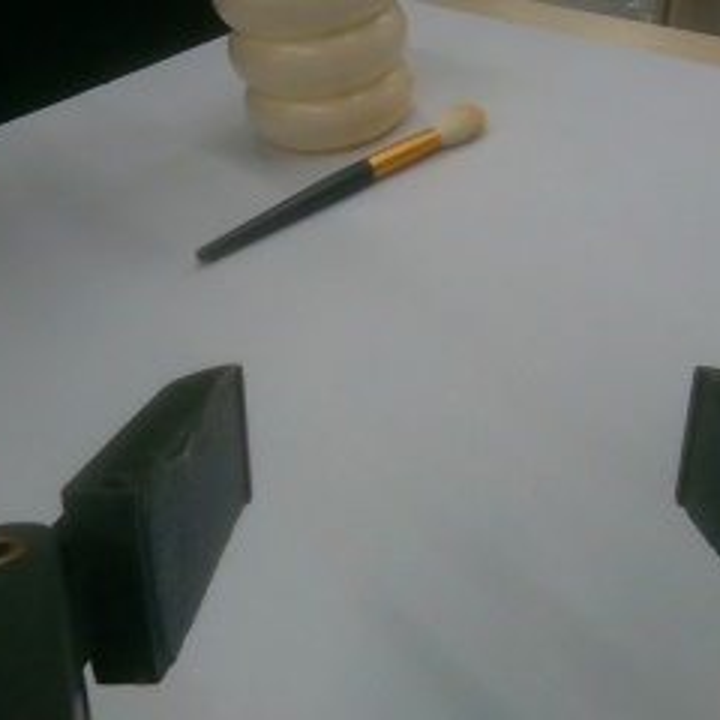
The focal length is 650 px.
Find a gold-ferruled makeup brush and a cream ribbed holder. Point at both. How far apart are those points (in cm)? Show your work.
Gold-ferruled makeup brush: at (460, 127), depth ≈ 36.3 cm
Cream ribbed holder: at (313, 49), depth ≈ 33.9 cm
Gap in the image plane ≈ 8.5 cm
Depth gap = 36.3 - 33.9 = 2.4 cm
Distance = √(gap in the image plane² + depth gap²) = √(8.5² + 2.4²) = 8.8 cm
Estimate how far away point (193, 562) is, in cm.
7.9
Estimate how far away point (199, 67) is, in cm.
49.8
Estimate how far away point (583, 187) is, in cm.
32.7
